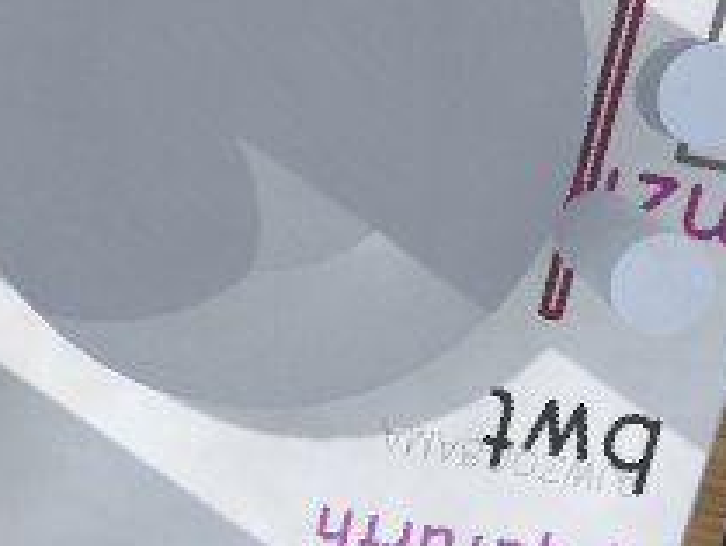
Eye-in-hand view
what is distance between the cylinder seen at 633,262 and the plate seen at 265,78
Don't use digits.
One hundred twenty-three millimetres.
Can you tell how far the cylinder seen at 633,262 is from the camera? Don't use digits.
Three hundred sixty-seven millimetres.
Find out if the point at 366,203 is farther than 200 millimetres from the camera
Yes.
